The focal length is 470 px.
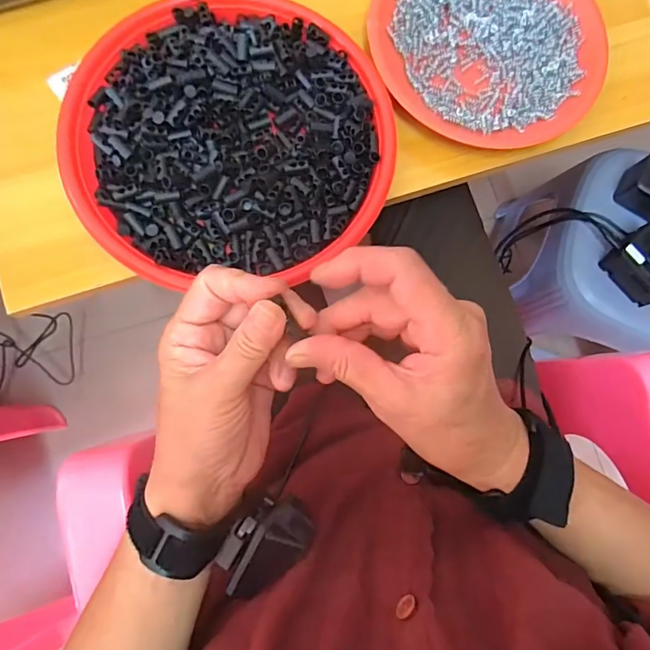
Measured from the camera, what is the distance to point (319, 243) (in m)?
0.35

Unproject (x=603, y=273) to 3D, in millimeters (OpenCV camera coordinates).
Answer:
(356, -66, 579)

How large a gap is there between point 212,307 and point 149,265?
0.12 meters

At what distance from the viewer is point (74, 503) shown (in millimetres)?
346

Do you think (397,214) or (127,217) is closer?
(127,217)

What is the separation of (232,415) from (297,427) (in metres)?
0.17

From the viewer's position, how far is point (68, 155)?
1.148ft

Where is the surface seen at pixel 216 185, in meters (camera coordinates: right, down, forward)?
(-0.078, -0.102, 0.350)

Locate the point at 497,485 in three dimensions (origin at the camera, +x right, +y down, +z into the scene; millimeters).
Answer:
(91, 84, 242)

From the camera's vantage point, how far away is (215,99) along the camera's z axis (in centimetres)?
35.9

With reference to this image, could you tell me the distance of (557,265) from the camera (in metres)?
0.60

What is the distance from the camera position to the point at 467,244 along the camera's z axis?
48.3cm

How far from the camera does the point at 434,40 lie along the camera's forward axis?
39.0cm

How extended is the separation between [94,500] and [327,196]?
0.28m

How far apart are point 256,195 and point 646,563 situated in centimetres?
33.8

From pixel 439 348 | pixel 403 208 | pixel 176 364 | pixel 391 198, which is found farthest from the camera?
pixel 403 208

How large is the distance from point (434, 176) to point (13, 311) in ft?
1.13

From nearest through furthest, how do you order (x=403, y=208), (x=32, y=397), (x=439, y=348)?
(x=439, y=348) < (x=403, y=208) < (x=32, y=397)

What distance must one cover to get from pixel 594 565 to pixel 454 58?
38.7 centimetres

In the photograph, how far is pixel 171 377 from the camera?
0.24m

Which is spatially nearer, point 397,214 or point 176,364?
point 176,364

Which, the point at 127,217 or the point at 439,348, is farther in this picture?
the point at 127,217

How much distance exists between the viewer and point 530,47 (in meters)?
0.39
